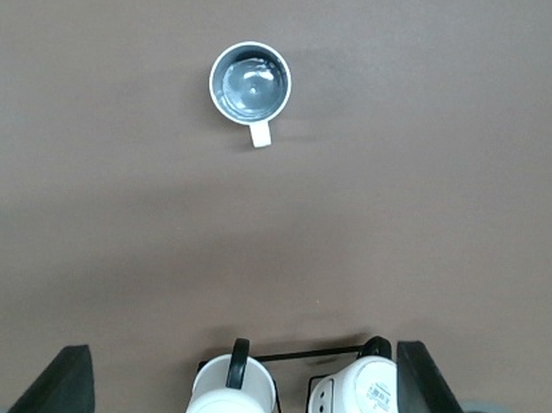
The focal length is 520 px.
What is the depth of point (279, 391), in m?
0.644
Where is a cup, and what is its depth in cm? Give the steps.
Pixel: (251, 75)
Edge pixels: (235, 122), (265, 45)
Size in pixels = √((265 - 235)² + (122 - 45)²) = 83 px
True size ≈ 8.7 cm
Distance from the camera = focal length × true size / size in pixels = 520 × 8.7 / 83 = 54.5 cm
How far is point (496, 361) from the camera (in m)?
0.644
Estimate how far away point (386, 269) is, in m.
0.633
